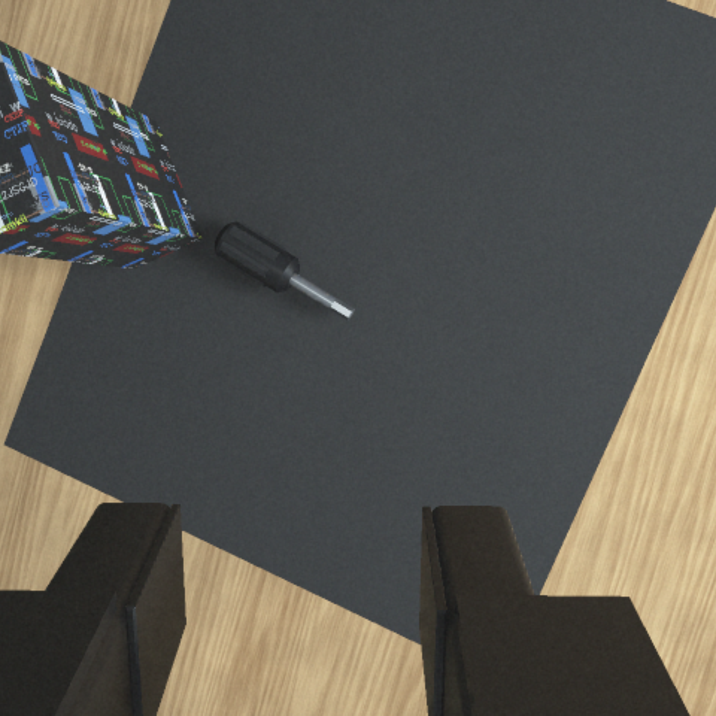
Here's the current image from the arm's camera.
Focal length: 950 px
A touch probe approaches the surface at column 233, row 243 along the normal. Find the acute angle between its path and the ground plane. 84°
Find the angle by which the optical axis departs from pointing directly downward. 10°
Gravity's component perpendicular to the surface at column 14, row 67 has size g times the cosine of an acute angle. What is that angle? 89°
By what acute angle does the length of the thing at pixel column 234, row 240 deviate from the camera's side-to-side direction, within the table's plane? 31°
